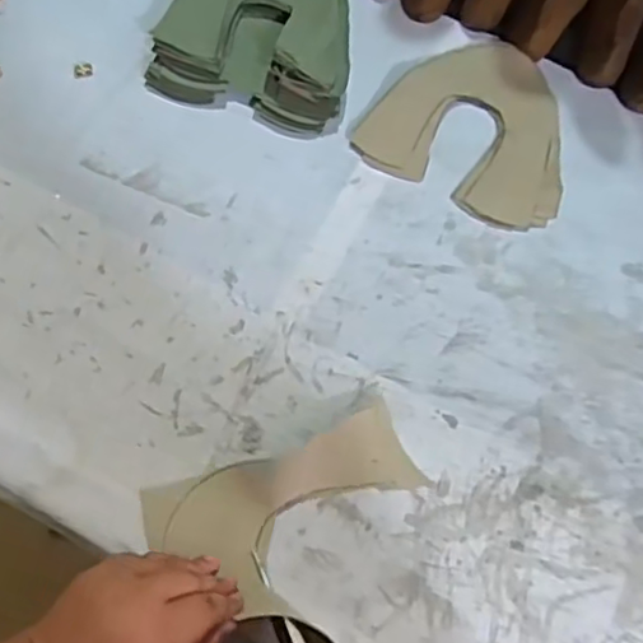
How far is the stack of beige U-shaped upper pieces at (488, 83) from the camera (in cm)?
66.8
